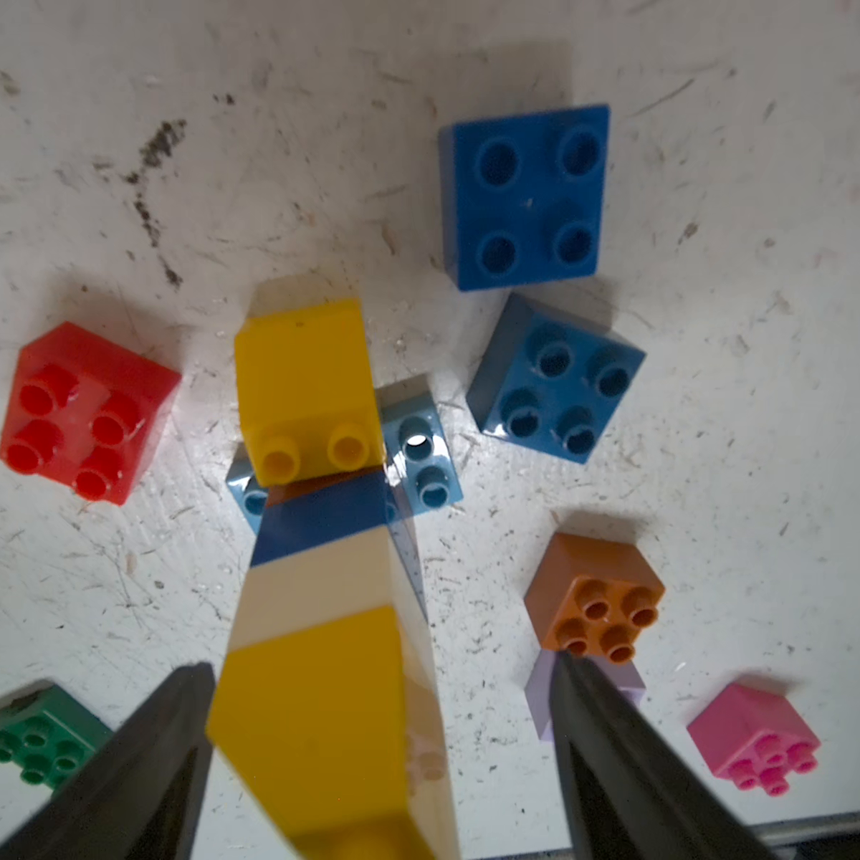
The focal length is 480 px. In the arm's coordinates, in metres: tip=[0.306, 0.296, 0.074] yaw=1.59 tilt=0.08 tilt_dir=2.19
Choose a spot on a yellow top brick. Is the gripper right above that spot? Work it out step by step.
Yellow top brick: pixel (316, 714)
Spot straight below the gripper: (365, 497)
Offset right in the picture ≈ -0.010 m
Offset up in the picture ≈ 0.019 m, ignoring height (the point only appears below the landing spot because of the viewpoint)
Picture right, in the arm's axes = (cos(yaw), sin(yaw)) = (cos(1.59), sin(1.59)) = (-0.019, 1.000)
Picture up, in the arm's axes = (-sin(yaw), cos(yaw)) = (-1.000, -0.019)
Move = offset right × picture right + offset up × picture up = -0.010 × (-0.019, 1.000) + 0.019 × (-1.000, -0.019) = (-0.019, -0.010) m
Target = tip + move = (0.306, 0.296) + (-0.019, -0.010) = (0.287, 0.286) m
Distance to move = √((-0.019)² + (-0.010)²) = 0.021 m
Lined up (within 0.02 m)? 0.021 ≥ 0.02, so no
